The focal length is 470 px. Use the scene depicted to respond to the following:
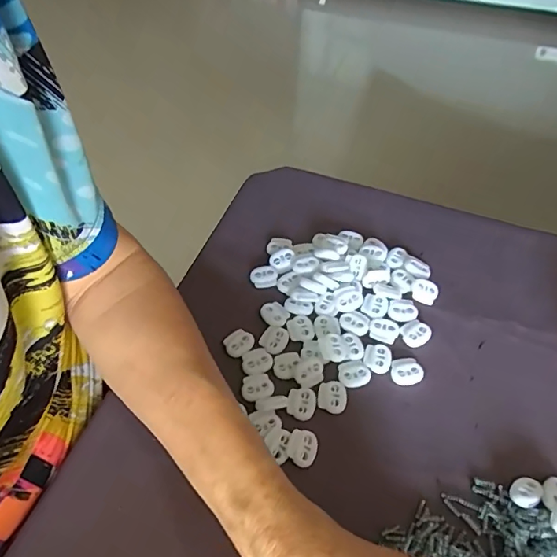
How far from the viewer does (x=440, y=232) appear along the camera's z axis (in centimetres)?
42.6

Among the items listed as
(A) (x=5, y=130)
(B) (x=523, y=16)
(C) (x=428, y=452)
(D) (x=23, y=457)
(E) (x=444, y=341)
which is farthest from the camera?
(B) (x=523, y=16)

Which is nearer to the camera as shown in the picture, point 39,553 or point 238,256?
point 39,553

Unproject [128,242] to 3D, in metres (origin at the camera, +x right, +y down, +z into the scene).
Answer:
(-0.105, -0.025, 0.330)

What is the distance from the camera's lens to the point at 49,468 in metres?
0.302

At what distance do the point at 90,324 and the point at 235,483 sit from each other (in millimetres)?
148

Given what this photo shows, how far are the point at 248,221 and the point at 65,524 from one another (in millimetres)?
268

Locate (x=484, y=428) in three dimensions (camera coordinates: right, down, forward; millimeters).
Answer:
(136, 99, 317)

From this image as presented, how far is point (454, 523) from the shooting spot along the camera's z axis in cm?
27.9

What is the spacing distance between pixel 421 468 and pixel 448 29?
2.171 metres

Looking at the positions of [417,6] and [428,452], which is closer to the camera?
[428,452]

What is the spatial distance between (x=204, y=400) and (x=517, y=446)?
204mm

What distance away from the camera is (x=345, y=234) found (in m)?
0.411

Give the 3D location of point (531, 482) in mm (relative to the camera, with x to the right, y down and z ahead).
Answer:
(151, 122, 289)

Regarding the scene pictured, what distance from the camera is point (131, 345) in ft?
0.960

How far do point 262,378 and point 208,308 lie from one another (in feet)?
0.251

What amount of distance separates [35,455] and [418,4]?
2237mm

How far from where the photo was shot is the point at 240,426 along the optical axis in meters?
0.254

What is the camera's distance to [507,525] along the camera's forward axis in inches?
10.93

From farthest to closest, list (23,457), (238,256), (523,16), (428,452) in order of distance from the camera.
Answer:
(523,16)
(238,256)
(428,452)
(23,457)

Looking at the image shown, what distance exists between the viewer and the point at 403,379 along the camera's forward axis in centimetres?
33.4

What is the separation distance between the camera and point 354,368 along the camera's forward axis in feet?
1.100

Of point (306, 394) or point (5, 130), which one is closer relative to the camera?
point (5, 130)
